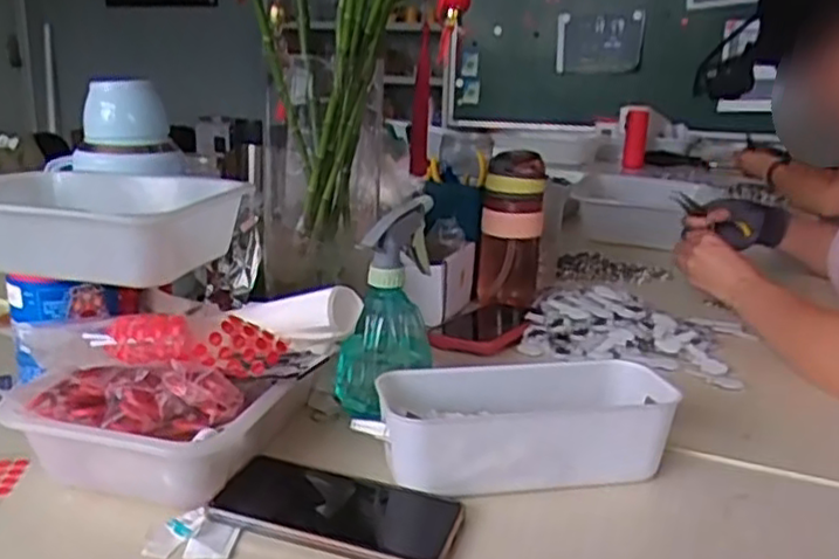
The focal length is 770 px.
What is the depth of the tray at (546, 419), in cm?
58.5
